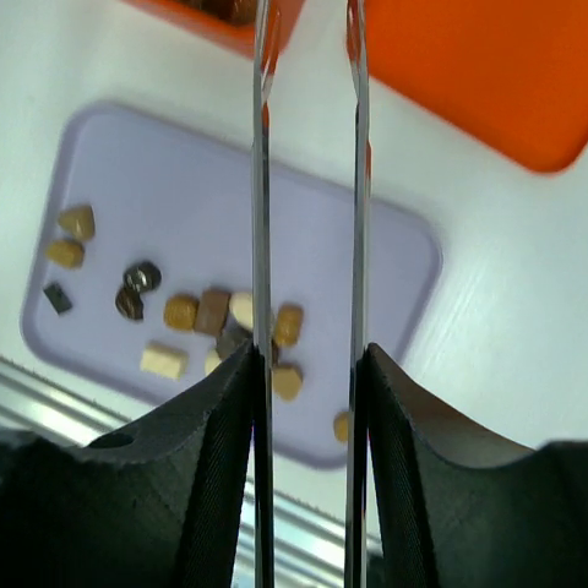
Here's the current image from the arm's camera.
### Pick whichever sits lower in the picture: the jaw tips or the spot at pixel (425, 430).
the spot at pixel (425, 430)

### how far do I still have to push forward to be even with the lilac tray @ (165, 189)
221 mm

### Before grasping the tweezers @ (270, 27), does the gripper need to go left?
yes

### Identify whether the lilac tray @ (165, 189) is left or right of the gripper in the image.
left

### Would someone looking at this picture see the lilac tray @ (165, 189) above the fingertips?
yes

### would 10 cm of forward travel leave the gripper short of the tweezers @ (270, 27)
yes

